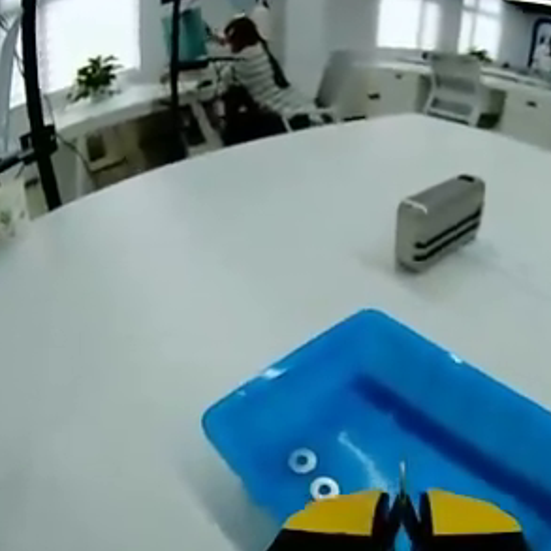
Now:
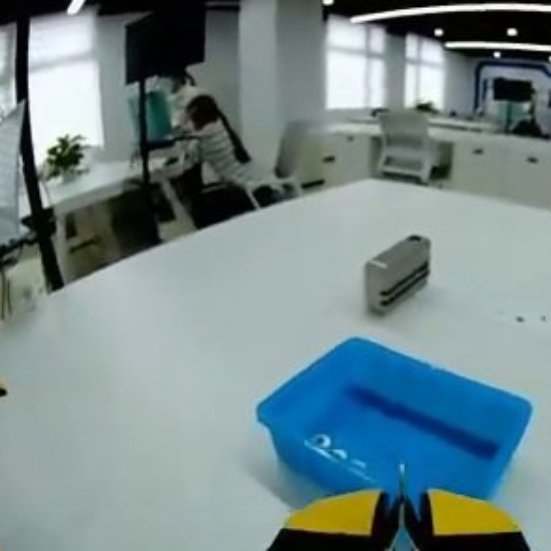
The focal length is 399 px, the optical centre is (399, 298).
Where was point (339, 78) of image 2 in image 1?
[392, 16]
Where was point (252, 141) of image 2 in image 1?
[294, 70]
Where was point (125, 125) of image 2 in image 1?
[158, 45]
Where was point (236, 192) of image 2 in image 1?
[271, 119]
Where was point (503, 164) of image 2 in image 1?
out of view
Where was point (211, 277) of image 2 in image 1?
[212, 204]
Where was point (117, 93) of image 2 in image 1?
[153, 14]
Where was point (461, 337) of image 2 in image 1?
[514, 316]
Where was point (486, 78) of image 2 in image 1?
[543, 34]
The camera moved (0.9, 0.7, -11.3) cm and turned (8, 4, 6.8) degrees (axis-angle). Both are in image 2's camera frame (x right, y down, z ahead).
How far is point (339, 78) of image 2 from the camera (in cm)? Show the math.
In image 1: (392, 16)
Lens distortion: too large to triangulate
Estimated depth ≈ 508.6 cm
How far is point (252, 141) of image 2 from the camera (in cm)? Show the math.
In image 1: (294, 70)
Lens distortion: too large to triangulate
Estimated depth ≈ 395.7 cm
